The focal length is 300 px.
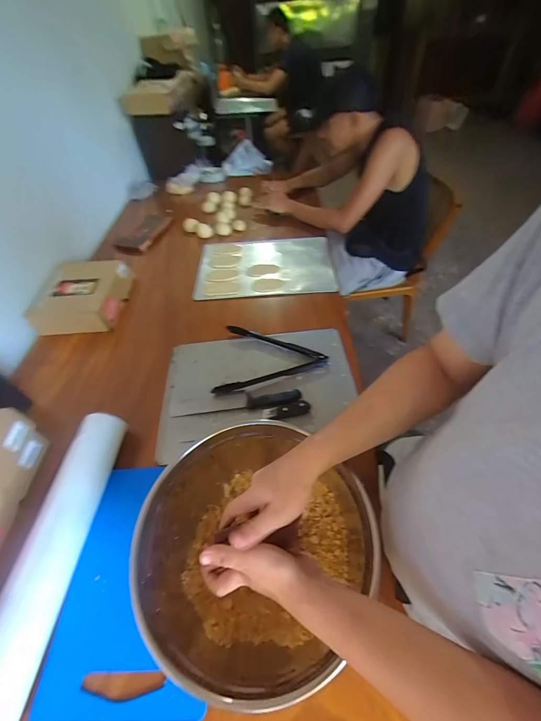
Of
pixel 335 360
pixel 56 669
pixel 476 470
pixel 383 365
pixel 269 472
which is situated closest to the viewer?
pixel 476 470

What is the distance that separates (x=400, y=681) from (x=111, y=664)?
1.406 feet

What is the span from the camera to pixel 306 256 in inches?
43.14

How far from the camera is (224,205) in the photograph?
140.5 centimetres

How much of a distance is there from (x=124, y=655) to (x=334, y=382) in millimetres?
598

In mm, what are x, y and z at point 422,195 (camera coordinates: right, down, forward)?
(653, -707, 1294)

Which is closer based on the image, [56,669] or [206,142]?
[56,669]

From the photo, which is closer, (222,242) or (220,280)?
(220,280)

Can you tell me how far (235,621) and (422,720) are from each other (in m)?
0.27

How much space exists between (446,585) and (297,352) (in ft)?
1.83

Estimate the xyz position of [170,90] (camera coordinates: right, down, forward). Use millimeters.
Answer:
(-577, -1561, 1743)

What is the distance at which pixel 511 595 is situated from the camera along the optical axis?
21.5 centimetres

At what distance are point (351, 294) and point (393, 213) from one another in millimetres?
370

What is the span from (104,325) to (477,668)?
3.222 feet

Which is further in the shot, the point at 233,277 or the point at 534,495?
the point at 233,277

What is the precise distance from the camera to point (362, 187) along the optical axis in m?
1.15

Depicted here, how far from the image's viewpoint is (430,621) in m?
0.35

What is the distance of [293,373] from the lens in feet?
2.42

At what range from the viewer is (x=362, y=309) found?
6.132 feet

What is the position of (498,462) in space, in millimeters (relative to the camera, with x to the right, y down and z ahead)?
(177, 79, 234)

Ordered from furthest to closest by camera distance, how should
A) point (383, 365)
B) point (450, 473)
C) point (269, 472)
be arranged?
point (383, 365) > point (269, 472) > point (450, 473)

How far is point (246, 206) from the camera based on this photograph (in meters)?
1.44

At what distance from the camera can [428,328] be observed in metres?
1.90
